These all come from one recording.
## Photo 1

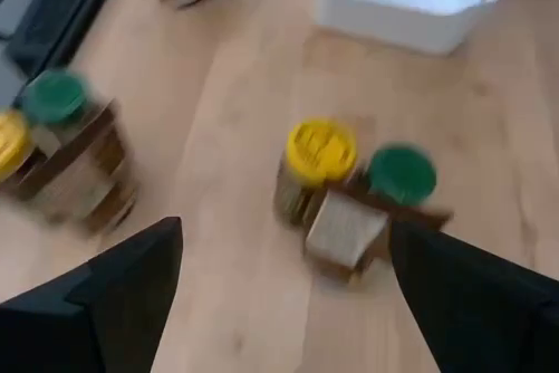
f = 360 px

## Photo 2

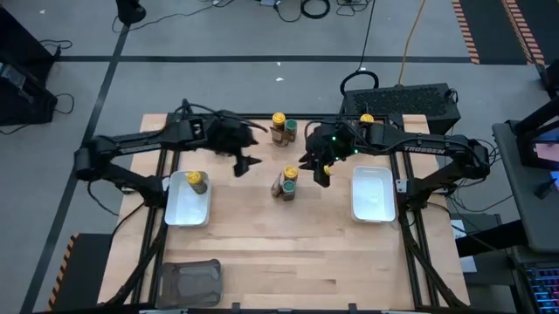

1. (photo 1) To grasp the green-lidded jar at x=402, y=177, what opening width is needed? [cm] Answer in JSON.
{"result_cm": 4.3}
